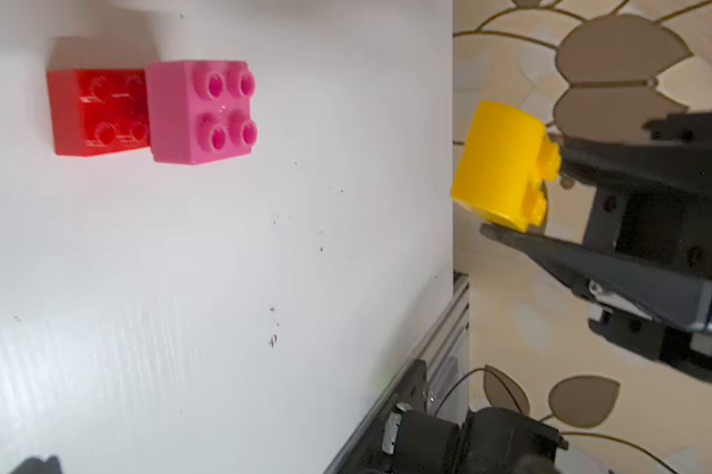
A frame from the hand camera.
> In the real world, how wide is the pink square brick at column 203, row 129?
3.5cm
> What is the depth value of the pink square brick at column 203, row 129?
17.1cm
